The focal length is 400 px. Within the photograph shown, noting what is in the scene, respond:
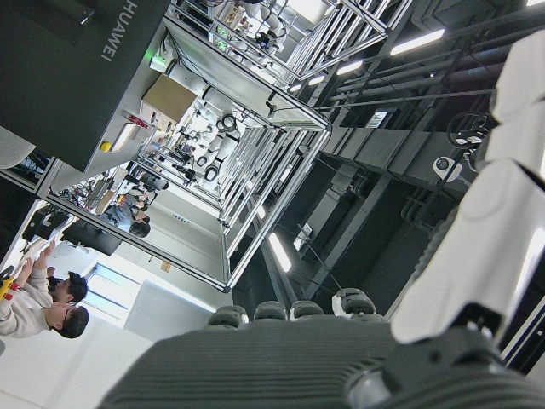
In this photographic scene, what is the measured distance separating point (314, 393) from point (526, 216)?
0.444ft

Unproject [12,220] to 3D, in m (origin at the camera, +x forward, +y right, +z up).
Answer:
(2.160, -1.436, -0.072)

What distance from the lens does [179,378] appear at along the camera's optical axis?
179 mm

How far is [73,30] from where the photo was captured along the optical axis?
66.7 centimetres

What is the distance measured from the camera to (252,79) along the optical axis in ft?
7.273

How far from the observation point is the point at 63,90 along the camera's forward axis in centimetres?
69.9

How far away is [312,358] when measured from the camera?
0.191 meters

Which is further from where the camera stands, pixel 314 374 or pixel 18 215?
pixel 18 215

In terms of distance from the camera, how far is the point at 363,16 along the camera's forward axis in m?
2.239

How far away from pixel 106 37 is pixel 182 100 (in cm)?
239.9

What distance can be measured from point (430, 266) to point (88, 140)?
2.272 ft

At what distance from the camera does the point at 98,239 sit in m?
2.512

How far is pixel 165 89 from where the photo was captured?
116.16 inches

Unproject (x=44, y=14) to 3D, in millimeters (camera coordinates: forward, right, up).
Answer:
(660, -385, 323)

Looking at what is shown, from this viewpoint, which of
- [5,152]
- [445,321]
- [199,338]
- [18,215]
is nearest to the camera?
[445,321]

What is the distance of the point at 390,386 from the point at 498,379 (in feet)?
0.137

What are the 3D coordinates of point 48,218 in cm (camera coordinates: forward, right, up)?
(222.4, -126.9, -6.4)

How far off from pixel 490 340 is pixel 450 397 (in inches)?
1.34

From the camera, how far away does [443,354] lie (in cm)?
16.7

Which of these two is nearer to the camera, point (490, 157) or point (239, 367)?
point (239, 367)

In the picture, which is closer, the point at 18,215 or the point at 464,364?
the point at 464,364

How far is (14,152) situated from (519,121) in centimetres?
138.4

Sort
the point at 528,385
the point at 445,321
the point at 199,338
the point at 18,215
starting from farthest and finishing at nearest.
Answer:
the point at 18,215 > the point at 199,338 > the point at 445,321 > the point at 528,385
